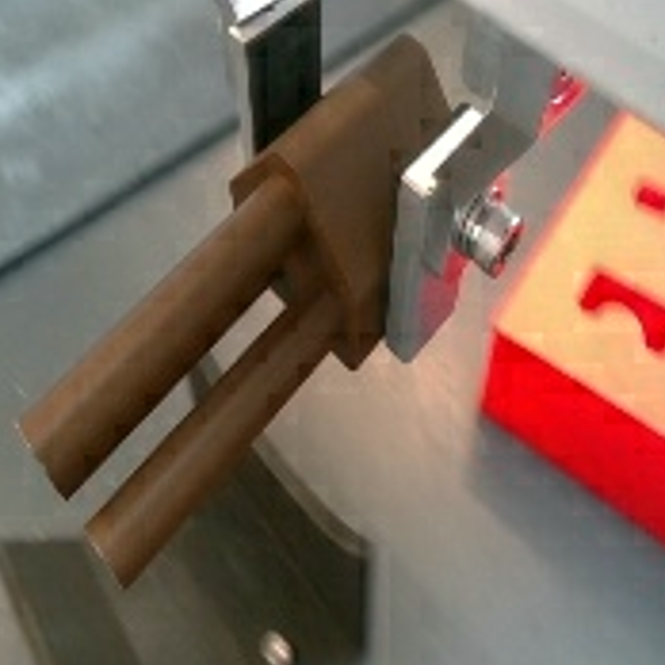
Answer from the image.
How much distance separates the camera from the point at [139, 353]? 0.112 metres
Distance from the point at [296, 506] to the point at [227, 254]? 0.123 metres
Please report the distance between the lens and the point at [296, 506]. 0.226 metres
How far do you reckon the point at [139, 353] is from the point at [284, 361]? 0.031 metres
